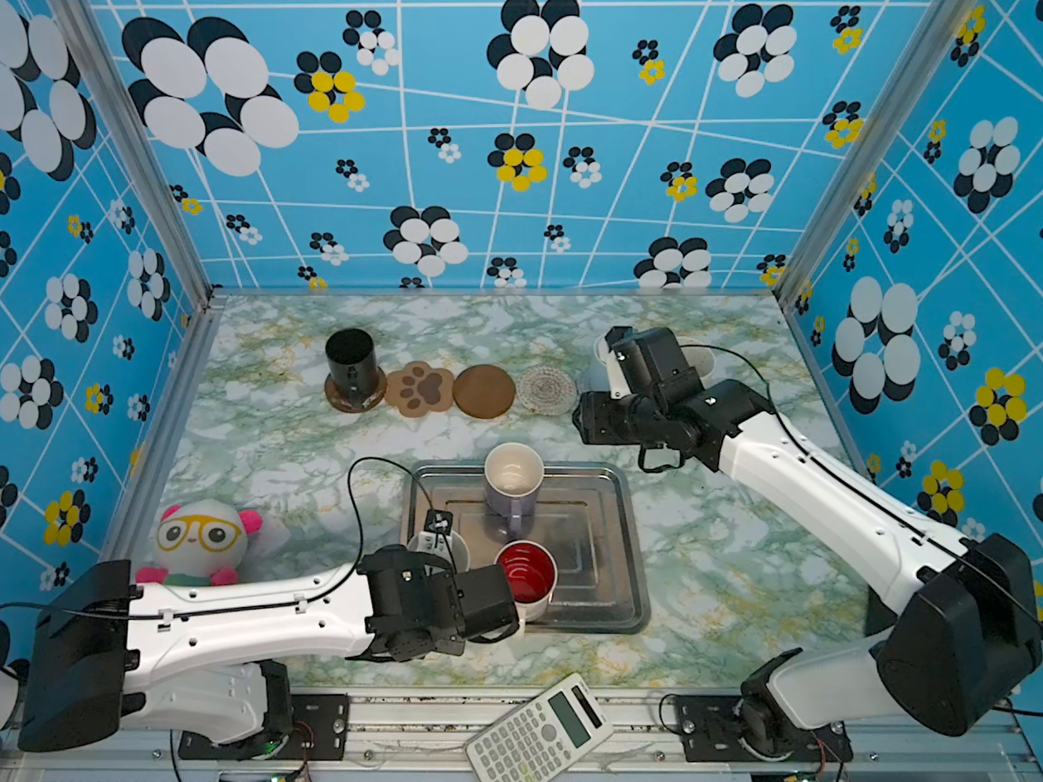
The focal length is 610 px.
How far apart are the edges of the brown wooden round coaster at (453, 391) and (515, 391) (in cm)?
10.9
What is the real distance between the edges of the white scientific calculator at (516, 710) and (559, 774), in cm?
8.0
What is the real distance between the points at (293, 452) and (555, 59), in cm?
74.3
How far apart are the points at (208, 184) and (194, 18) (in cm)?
28.3
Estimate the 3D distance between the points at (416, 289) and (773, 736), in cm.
92.1
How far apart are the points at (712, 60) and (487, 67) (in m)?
0.338
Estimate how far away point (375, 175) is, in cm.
107.3
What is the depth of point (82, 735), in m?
0.439
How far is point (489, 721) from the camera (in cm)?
77.4
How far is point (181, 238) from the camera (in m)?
1.146
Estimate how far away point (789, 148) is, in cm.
102.0
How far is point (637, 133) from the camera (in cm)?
101.2
